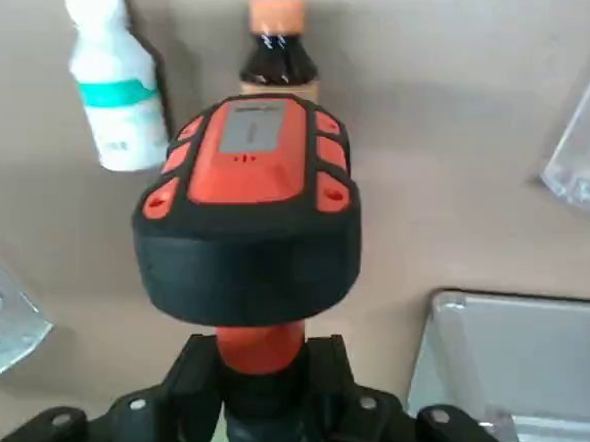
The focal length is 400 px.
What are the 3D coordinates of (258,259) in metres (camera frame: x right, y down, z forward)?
(-0.008, 0.008, 0.083)

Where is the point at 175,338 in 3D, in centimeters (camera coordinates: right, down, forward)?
(-11.7, 11.5, 38.1)

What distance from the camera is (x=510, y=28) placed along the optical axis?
0.711ft

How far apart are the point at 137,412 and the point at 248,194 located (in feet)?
0.198

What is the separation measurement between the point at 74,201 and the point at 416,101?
26.6cm

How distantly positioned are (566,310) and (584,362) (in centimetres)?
5.0

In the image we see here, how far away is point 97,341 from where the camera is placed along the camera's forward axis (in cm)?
39.9

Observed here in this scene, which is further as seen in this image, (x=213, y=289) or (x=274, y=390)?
(x=274, y=390)

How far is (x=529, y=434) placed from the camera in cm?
21.1

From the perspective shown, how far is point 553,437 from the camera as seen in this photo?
210 millimetres

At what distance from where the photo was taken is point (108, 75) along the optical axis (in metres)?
0.212

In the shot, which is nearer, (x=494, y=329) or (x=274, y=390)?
(x=274, y=390)

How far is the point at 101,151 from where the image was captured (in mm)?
237

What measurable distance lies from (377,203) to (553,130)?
115 mm

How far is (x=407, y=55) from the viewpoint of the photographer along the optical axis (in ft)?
0.754

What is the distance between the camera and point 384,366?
1.209 feet

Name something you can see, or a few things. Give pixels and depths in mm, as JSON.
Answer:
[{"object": "black barcode scanner", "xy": [250, 201], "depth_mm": 90}, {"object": "teal-banded white bottle", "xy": [118, 85], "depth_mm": 216}, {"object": "brown bottle", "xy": [279, 48], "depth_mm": 204}]

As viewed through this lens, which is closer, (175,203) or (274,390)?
(175,203)
